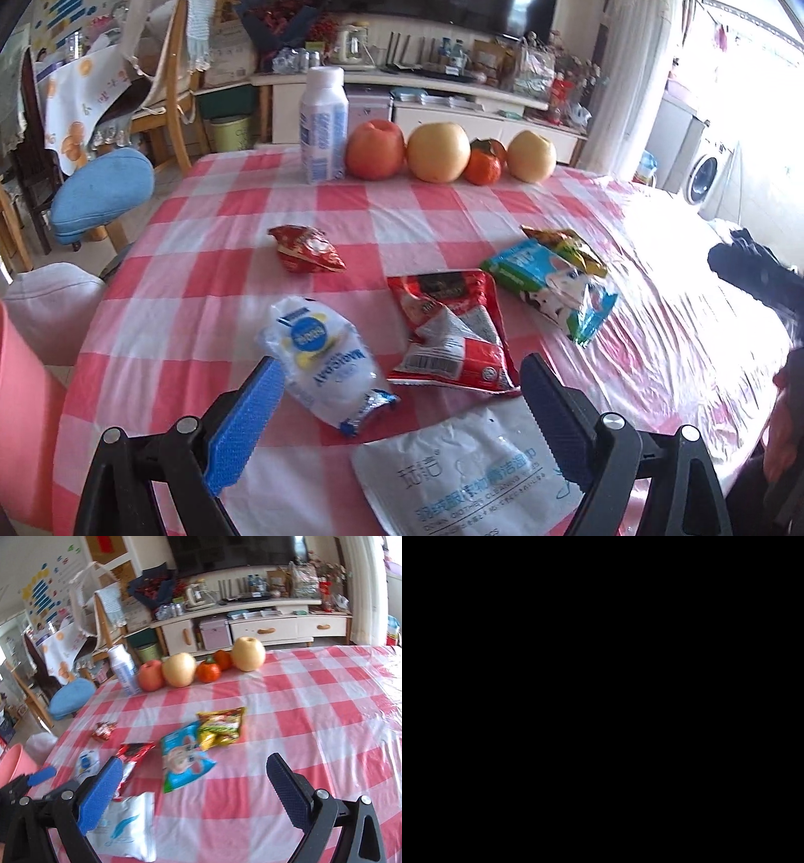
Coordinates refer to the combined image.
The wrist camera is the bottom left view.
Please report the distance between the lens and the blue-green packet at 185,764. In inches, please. About 8.3 inches.
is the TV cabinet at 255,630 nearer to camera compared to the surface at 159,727 No
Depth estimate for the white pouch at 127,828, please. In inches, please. Its depth is about 6.2 inches.
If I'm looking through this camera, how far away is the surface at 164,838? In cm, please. About 16.1 centimetres from the camera.
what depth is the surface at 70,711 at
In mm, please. Close to 685 millimetres.
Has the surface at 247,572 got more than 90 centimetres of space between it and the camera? Yes
